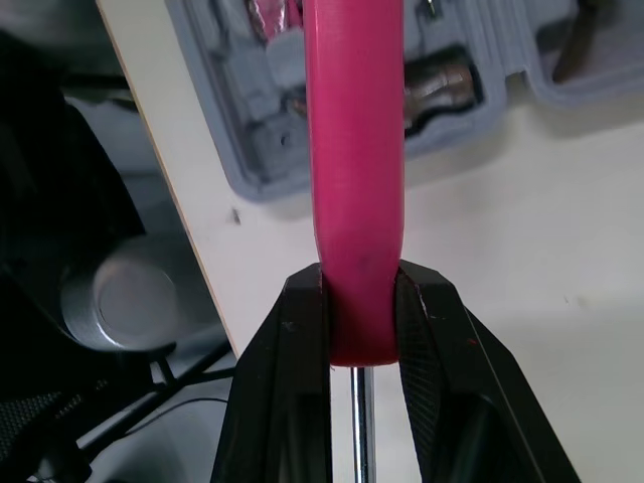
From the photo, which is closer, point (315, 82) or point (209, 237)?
point (315, 82)

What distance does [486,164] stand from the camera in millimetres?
170

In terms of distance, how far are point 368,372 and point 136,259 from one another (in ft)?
0.89

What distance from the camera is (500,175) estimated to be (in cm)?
17.0

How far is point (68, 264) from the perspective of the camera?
0.975ft

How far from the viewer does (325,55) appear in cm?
8.1

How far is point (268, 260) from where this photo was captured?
204mm

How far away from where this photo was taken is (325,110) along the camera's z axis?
8.3 centimetres

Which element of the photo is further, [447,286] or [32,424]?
[32,424]

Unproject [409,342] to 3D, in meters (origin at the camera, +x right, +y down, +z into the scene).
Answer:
(0.017, 0.020, 0.077)

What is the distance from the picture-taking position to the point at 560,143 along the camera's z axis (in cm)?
16.2

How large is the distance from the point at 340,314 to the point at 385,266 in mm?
15

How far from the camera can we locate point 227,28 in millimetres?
169

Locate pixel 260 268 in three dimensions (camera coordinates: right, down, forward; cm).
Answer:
(-3.4, 1.4, 20.6)

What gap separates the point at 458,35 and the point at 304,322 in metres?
0.13

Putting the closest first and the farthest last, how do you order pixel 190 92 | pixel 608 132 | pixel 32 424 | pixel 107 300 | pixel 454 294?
pixel 454 294, pixel 608 132, pixel 190 92, pixel 107 300, pixel 32 424

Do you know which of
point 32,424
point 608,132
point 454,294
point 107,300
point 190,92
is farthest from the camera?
point 32,424

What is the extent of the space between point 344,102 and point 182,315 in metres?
0.28

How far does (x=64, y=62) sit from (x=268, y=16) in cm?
23.7

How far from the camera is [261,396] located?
0.06 metres

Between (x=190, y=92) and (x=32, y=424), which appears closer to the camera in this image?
(x=190, y=92)

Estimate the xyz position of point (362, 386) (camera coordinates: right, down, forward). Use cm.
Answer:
(0.9, 3.5, 9.4)

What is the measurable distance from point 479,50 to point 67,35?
299 millimetres
